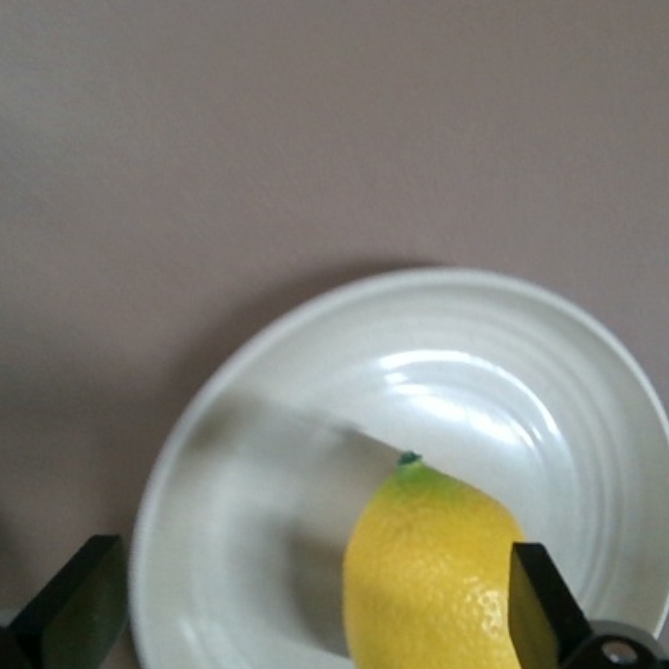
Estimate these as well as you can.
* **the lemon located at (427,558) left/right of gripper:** right
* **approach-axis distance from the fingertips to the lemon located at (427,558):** 0.6 in
